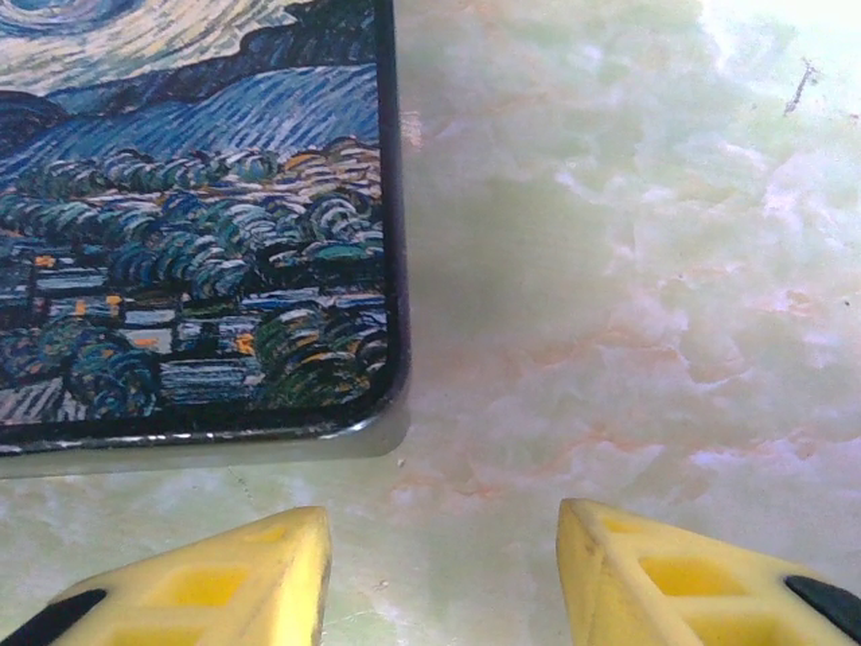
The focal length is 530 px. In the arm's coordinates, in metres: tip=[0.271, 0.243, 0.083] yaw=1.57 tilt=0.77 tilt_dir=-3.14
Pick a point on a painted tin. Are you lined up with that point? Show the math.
Painted tin: pixel (189, 229)
Where the gripper would land if lowered vertically: (445, 519)
Gap right in the image ≈ -0.046 m
Gap up in the image ≈ 0.053 m
Image right, in the arm's axes = (cos(yaw), sin(yaw)) = (cos(1.57), sin(1.57)) = (0.001, 1.000)
Image up, in the arm's axes = (-sin(yaw), cos(yaw)) = (-1.000, 0.001)
Move = gap right · image right + gap up · image up = -0.046 · (0.001, 1.000) + 0.053 · (-1.000, 0.001) = (-0.053, -0.046) m
Goal = tip + move = (0.271, 0.243) + (-0.053, -0.046) = (0.218, 0.197) m
Length of the move = √((-0.053)² + (-0.046)²) = 0.070 m
Lined up (within 0.02 m)? 0.070 ≥ 0.02, so no
